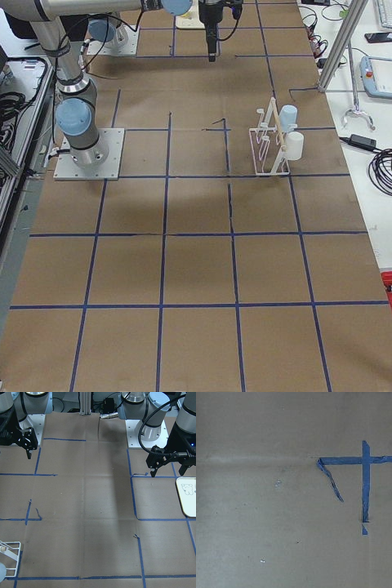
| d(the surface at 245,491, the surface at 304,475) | 8.1 cm |
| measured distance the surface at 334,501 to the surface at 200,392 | 22.2 cm |
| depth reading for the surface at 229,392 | 47.4 cm |
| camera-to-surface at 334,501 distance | 47.6 cm |
